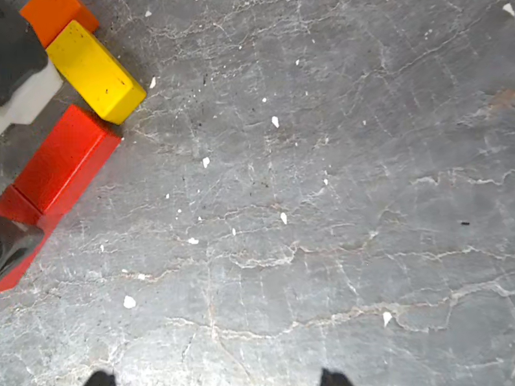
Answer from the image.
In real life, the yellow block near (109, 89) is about 63 mm long.
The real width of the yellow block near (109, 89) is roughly 29 mm.
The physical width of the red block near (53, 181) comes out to 36 mm.
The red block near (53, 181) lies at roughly 264 mm from the camera.
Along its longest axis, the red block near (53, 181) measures 62 mm.
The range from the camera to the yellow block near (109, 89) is 266 mm.
